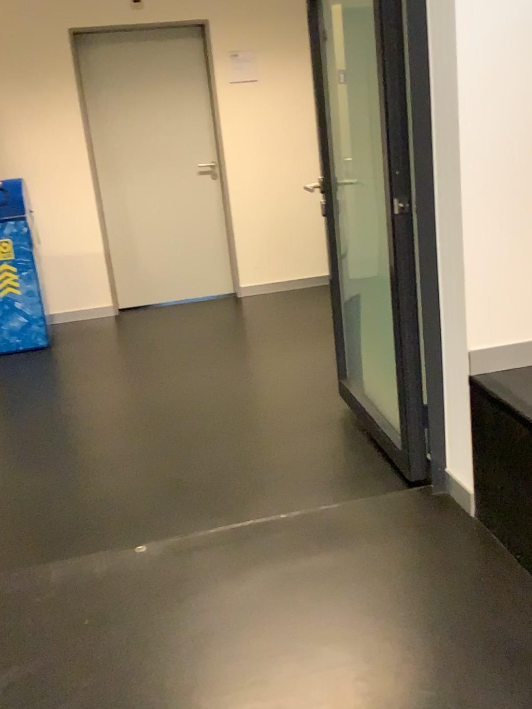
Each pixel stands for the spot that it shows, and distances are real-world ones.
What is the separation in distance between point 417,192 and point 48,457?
2.02 meters

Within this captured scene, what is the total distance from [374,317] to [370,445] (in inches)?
20.8

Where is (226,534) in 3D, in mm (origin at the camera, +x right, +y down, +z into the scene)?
(-128, 595, 2767)

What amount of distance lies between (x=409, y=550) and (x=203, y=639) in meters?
0.69

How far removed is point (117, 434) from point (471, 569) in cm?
195

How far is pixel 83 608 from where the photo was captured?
244 cm

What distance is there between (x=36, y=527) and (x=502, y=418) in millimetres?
1690

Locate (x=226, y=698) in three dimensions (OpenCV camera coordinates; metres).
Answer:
(-0.09, 0.82, 2.02)

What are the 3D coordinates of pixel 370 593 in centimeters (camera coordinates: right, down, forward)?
(30, 67, 235)

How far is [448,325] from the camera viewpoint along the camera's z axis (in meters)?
2.60

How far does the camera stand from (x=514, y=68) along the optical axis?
2.29 metres

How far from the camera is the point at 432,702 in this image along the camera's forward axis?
1.92 meters

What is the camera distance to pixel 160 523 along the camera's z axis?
2926 millimetres

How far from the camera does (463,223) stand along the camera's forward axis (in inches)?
94.3

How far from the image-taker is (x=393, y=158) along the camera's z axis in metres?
2.66

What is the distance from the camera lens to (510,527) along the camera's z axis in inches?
94.6

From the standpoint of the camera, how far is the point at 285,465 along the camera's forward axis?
130 inches

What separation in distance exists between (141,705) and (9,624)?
1.91 feet
